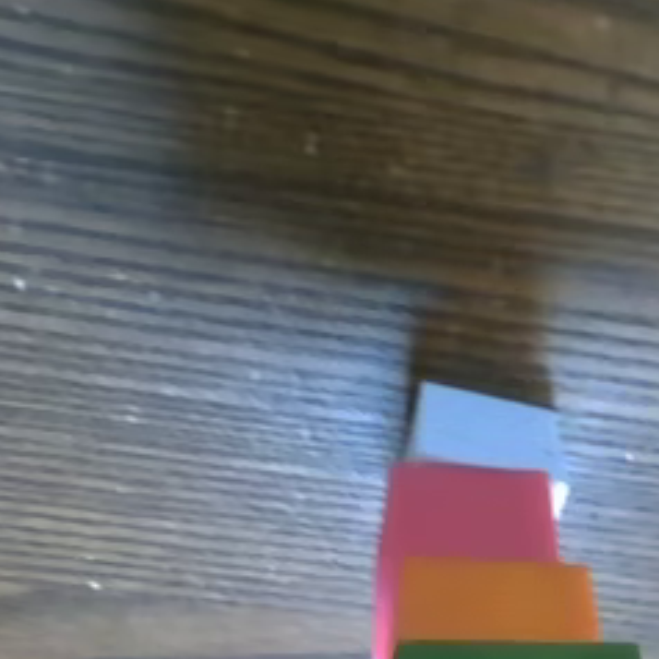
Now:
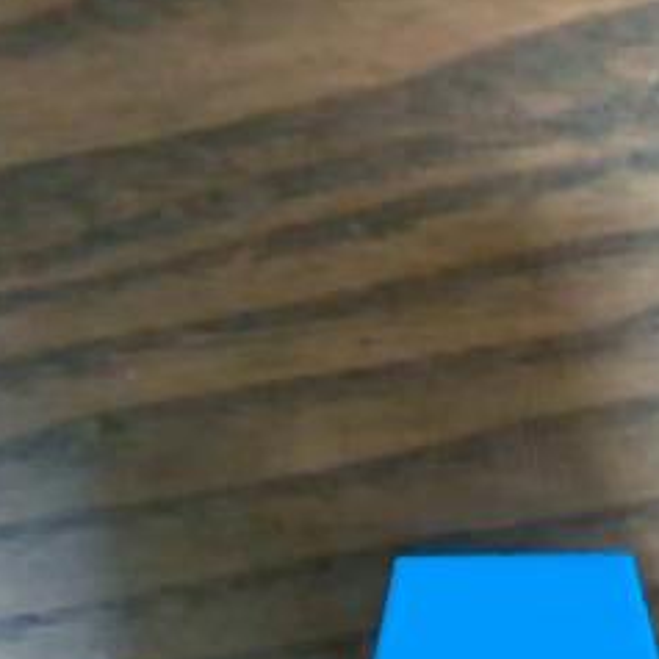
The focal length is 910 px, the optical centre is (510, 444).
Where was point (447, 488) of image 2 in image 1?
out of view
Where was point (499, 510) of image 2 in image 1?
out of view
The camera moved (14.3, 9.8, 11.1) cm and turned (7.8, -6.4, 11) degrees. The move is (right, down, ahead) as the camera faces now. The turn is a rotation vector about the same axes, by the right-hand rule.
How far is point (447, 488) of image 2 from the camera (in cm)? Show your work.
Match in image 1: out of view, so can't triangulate
Estimated depth ≈ 9.3 cm
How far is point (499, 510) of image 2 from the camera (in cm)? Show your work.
Match in image 1: out of view, so can't triangulate
Estimated depth ≈ 9.4 cm
